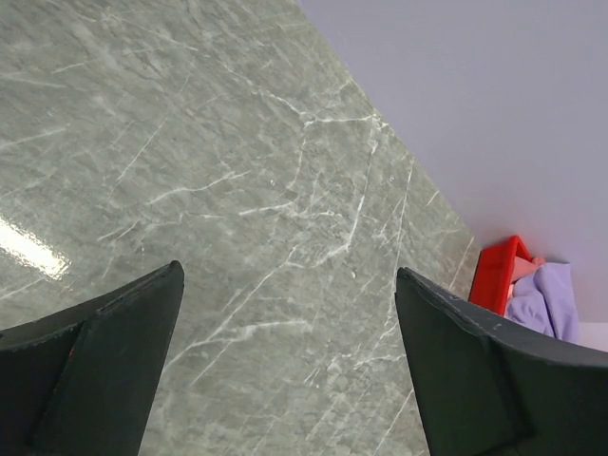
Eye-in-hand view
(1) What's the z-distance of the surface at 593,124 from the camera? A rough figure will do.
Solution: 53 centimetres
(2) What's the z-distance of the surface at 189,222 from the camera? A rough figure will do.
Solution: 38 centimetres
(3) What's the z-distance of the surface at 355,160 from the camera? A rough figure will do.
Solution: 58 centimetres
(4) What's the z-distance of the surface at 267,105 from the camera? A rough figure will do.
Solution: 48 centimetres
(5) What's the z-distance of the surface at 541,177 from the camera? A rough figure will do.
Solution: 63 centimetres
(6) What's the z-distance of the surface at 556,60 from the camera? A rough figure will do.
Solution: 48 centimetres
